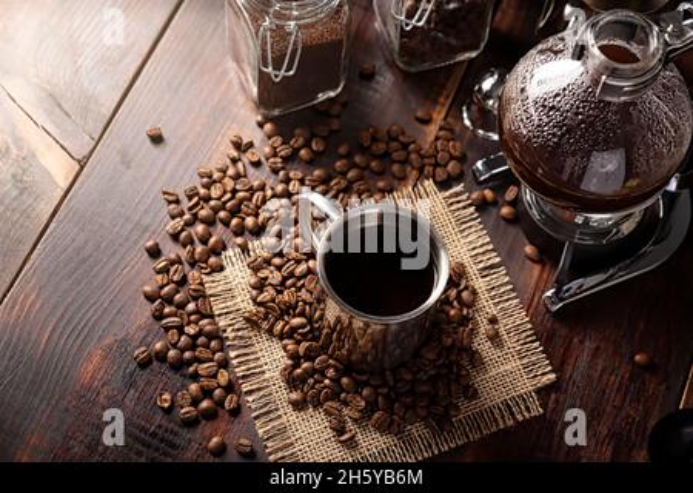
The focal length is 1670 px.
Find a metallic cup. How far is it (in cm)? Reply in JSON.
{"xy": [362, 325], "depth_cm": 99.0}
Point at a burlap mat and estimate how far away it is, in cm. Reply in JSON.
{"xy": [418, 441], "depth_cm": 103.2}
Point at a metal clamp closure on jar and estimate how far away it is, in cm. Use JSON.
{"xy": [270, 53], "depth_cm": 108.2}
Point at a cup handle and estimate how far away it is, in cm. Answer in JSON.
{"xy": [308, 214], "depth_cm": 109.3}
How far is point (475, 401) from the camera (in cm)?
104.5
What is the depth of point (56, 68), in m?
1.136
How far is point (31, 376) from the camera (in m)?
1.049
